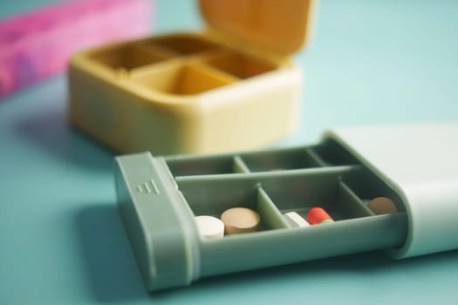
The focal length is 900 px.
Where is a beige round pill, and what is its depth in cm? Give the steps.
Location: (240, 220)
Edge pixels: (221, 219), (259, 220)
Size in the image = √((259 - 221)² + (220 - 219)²) = 38 px
Actual size ≈ 1.0 cm
Distance from the camera = focal length × actual size / size in the image = 900 × 1.0 / 38 = 23.7 cm
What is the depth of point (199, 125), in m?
0.265
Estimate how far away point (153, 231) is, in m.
0.212
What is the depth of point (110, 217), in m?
0.251
